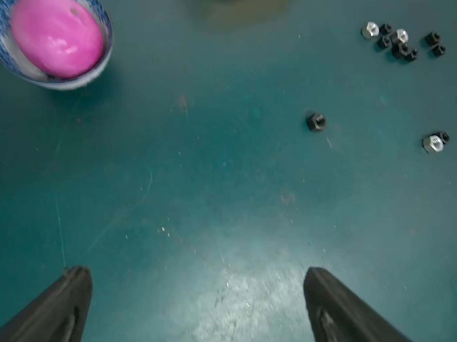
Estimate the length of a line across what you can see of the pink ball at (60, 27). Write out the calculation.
Actual span ≈ 7.1 cm
Opposite edges: (29, 59), (82, 6)
Apparent span = √((82 - 29)² + (59 - 6)²) = 75 px
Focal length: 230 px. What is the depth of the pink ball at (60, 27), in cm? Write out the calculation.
Distance from the camera = focal length · actual span / apparent span = 230 · 7.1 / 75 = 21.8 cm
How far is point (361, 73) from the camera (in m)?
0.381
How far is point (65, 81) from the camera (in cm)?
23.8
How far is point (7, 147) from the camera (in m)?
0.252
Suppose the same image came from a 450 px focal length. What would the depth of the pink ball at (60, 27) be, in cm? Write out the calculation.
Distance from the camera = focal length · actual span / apparent span = 450 · 7.1 / 75 = 42.6 cm
